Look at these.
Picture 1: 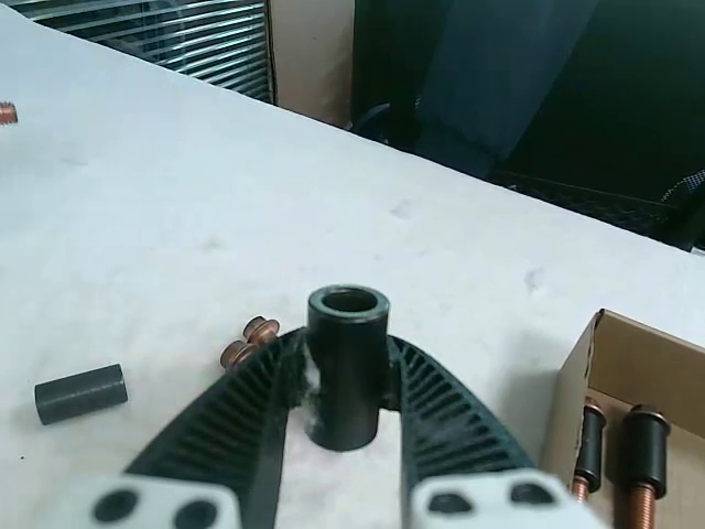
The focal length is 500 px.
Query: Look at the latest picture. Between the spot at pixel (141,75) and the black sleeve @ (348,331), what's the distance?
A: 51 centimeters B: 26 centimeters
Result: A
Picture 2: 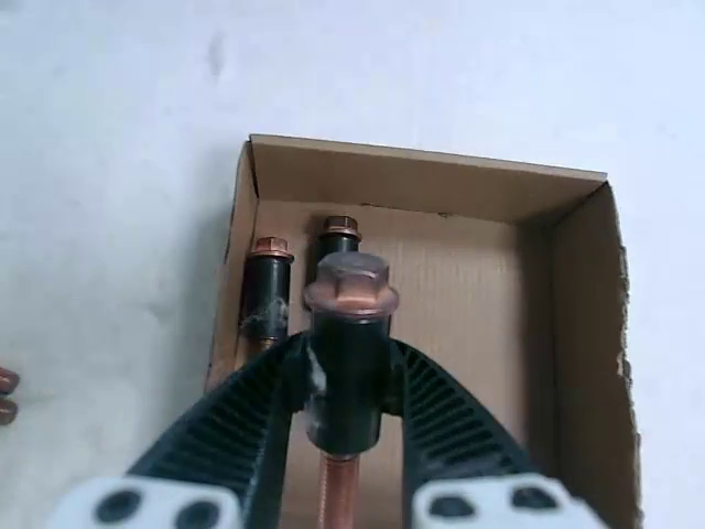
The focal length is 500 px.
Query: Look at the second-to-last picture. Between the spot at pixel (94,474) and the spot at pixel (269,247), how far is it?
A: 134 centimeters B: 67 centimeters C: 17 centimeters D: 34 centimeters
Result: C
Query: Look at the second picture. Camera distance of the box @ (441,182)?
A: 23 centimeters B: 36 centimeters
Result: A
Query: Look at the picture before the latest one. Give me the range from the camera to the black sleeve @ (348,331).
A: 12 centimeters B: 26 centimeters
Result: A
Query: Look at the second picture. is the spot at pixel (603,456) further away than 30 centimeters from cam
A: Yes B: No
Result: B
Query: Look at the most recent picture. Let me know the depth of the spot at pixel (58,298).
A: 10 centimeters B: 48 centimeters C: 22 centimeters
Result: C
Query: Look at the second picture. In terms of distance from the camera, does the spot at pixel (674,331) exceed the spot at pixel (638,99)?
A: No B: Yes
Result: A
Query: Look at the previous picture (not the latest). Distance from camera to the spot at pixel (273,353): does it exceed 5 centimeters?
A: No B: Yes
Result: B
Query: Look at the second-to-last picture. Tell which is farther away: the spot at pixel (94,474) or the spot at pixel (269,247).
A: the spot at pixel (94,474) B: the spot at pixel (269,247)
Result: B
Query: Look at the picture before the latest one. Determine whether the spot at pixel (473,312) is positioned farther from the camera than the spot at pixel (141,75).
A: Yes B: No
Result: B
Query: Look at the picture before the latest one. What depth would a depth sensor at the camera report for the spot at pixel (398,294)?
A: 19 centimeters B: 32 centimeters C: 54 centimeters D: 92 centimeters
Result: B
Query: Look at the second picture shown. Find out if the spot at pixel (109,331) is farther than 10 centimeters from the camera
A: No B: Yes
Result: B
